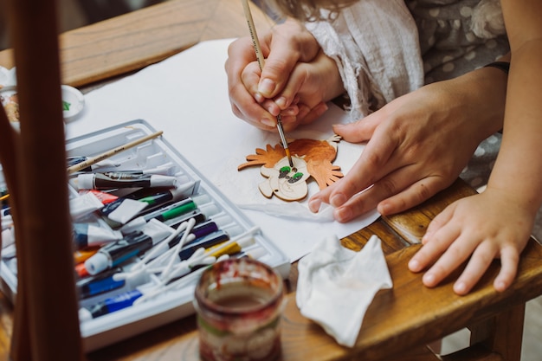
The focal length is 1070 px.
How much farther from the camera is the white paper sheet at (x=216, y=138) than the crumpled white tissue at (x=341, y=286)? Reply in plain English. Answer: Around 0.268m, I think.
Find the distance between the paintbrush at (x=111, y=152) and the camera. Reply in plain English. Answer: Looks like 1.080m.
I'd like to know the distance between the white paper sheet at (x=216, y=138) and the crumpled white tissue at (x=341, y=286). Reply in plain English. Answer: Straight line: 0.324m.
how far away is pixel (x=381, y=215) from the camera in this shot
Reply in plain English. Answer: Pixel (x=381, y=215) sits about 1.044m away.
